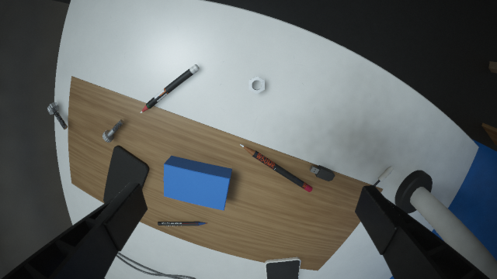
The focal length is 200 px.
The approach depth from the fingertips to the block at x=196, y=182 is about 0.16 m.
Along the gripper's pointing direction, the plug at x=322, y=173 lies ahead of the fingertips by 0.17 m.
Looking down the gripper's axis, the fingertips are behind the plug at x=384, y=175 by 0.17 m.
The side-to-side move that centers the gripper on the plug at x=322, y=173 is 0.10 m to the right.
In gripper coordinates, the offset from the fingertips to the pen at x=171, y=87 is 0.10 m to the left, 0.04 m up and 0.18 m forward.
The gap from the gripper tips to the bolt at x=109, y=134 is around 0.28 m.
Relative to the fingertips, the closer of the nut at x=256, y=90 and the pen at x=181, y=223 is the nut.
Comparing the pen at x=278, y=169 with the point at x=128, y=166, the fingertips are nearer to the pen at x=278, y=169.
